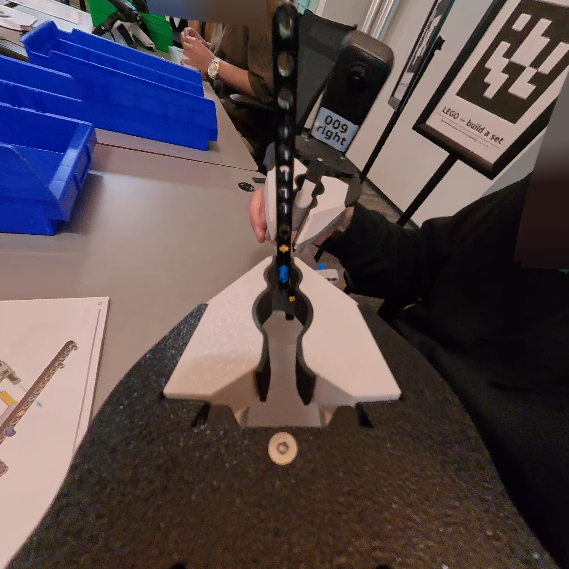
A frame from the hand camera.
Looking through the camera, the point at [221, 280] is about 12.1 in away.
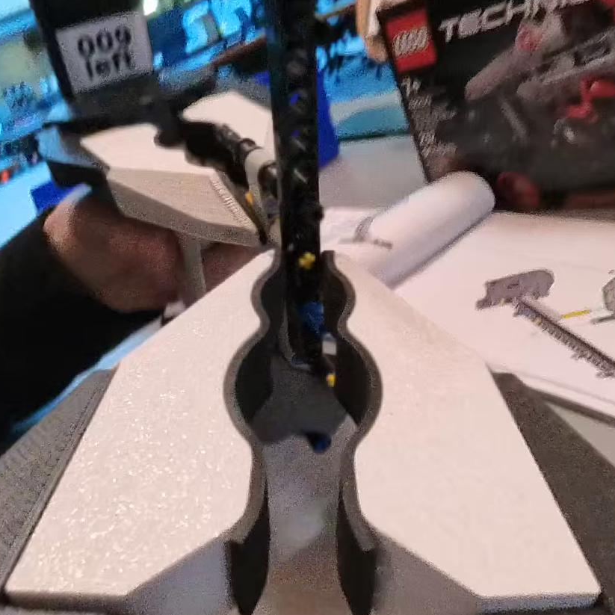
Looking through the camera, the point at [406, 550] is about 2.7 in away.
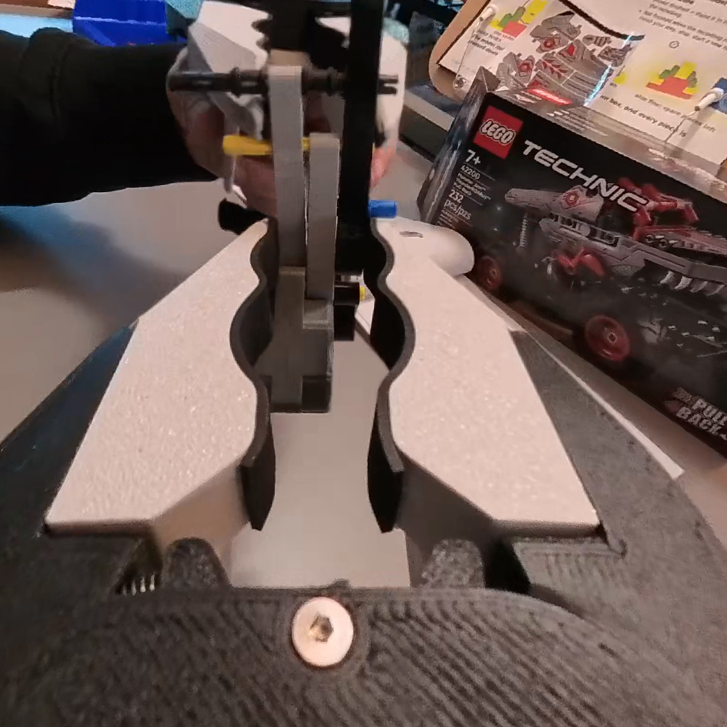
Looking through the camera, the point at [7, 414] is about 9.3 in away.
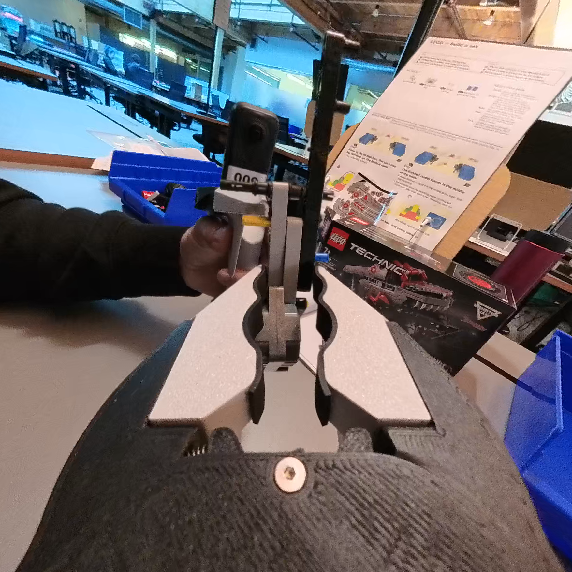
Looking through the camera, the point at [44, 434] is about 7.8 in away.
